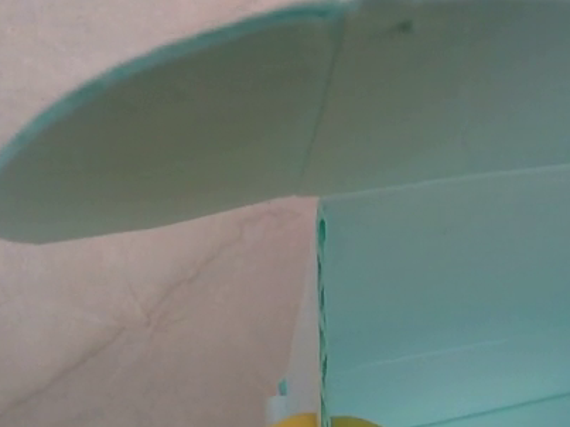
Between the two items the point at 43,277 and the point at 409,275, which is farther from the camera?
the point at 43,277

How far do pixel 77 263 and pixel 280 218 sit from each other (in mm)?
82

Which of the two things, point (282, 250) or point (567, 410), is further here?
point (282, 250)

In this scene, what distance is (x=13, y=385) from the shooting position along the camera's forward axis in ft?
0.64

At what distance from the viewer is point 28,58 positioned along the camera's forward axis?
0.921ft

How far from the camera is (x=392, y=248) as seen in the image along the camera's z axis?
117mm

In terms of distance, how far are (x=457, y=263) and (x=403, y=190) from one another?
0.03 meters

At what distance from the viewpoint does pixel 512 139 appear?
93 mm

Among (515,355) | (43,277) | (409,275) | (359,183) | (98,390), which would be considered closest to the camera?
(359,183)

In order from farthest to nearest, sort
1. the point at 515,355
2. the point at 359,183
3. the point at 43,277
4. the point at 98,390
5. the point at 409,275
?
the point at 43,277 → the point at 98,390 → the point at 515,355 → the point at 409,275 → the point at 359,183

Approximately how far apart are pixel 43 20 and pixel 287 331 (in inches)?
8.21

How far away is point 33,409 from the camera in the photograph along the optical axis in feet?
0.63

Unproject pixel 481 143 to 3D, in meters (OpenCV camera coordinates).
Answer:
(0.033, -0.012, 0.093)

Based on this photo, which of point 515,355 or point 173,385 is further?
point 173,385

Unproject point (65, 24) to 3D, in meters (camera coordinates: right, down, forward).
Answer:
(-0.111, -0.096, 0.295)

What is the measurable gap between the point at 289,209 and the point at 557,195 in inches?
5.36

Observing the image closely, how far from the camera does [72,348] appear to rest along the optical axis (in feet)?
0.67

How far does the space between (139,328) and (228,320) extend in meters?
0.03

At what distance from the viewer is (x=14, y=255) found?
224 millimetres

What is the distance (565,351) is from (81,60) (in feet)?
0.82

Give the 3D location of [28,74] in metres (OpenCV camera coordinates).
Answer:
(-0.122, -0.066, 0.275)

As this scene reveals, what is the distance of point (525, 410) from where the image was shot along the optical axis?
19.0 centimetres

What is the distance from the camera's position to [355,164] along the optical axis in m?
0.09
